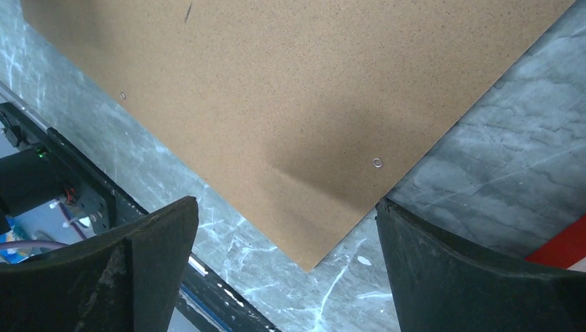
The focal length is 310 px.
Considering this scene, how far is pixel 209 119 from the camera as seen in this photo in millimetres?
192

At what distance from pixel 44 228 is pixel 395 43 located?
0.693 m

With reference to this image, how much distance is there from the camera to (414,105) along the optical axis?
122mm

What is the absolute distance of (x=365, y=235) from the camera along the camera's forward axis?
0.166 m

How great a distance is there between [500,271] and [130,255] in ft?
0.308

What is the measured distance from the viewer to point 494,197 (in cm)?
12.1

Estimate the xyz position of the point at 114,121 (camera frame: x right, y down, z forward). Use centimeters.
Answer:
(-15.2, -3.8, 26.0)

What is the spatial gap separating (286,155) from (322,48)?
2.43 inches

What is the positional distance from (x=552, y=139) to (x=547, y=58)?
2.8 centimetres

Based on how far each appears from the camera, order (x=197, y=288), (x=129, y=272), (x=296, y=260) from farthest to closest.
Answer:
(x=197, y=288), (x=296, y=260), (x=129, y=272)

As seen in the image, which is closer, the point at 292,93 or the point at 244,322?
the point at 292,93

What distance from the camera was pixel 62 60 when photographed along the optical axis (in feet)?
0.856

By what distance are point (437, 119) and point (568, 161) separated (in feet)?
0.147

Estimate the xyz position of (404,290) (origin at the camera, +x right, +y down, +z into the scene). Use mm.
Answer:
(40, 45, 109)

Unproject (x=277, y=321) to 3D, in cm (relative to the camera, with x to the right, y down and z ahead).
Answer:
(-1.3, 13.3, 26.0)

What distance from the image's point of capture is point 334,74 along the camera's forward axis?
0.134 m

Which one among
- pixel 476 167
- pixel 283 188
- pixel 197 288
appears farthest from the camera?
pixel 197 288

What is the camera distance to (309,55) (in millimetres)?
136

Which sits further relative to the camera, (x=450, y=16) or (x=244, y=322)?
(x=244, y=322)

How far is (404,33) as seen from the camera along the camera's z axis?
0.112 meters

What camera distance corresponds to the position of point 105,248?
0.082 metres

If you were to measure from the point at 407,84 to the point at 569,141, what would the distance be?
57 mm

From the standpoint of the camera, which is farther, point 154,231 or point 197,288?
point 197,288
